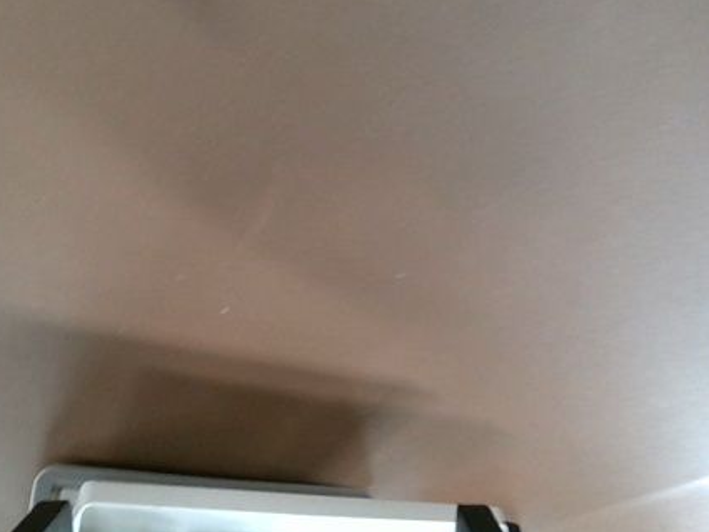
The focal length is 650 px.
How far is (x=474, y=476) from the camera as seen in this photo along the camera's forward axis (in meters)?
0.571

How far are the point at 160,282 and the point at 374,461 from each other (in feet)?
0.912

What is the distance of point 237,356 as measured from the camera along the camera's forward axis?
1.254ft

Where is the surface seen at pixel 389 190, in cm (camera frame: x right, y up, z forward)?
(1.5, 3.3, 29.1)

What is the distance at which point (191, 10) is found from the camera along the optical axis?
21.6 cm

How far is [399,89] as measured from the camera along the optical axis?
9.86 inches

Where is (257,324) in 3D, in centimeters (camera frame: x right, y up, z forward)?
(-5.5, -3.3, 35.9)

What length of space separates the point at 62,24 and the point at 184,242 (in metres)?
0.115

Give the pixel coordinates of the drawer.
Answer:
(351, 531)

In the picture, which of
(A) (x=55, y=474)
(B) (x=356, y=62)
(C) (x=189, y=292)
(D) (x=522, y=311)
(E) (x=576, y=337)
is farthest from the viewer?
(A) (x=55, y=474)

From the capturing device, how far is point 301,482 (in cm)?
54.8

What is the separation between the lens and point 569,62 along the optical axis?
250 mm

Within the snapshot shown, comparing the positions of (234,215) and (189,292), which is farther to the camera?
(189,292)

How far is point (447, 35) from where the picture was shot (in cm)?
23.6

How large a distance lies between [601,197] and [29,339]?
0.308m

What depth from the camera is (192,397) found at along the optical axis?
417 millimetres

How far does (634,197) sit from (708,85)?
60 mm

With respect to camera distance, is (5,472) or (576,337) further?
(5,472)
